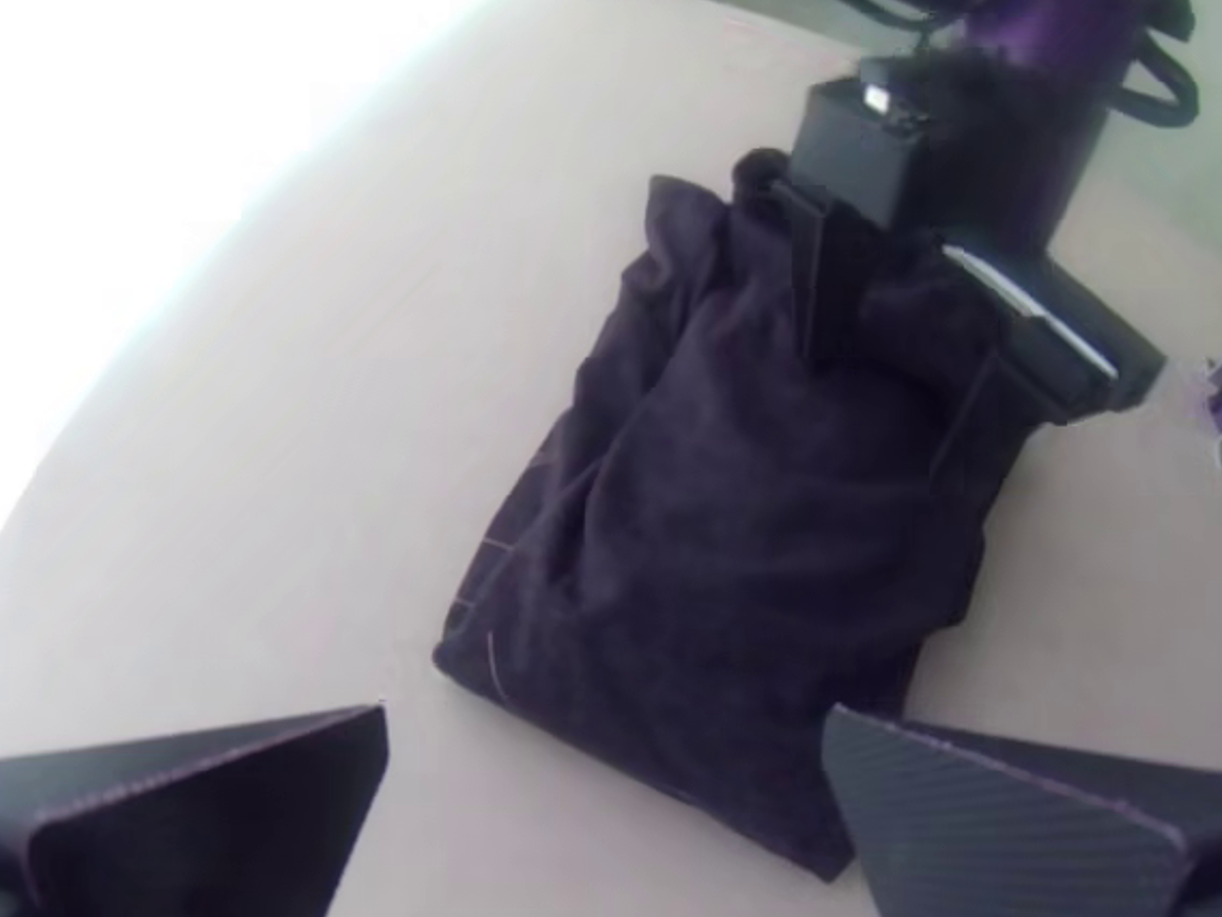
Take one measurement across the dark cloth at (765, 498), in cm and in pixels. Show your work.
Physical size: about 19.0 cm
Endpoints: (570, 405), (968, 596)
Size in pixels = sqrt((968 - 570)^2 + (596 - 405)^2) = 441 px
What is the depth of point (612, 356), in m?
0.334
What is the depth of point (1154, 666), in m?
0.313
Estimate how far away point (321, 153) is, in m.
0.403
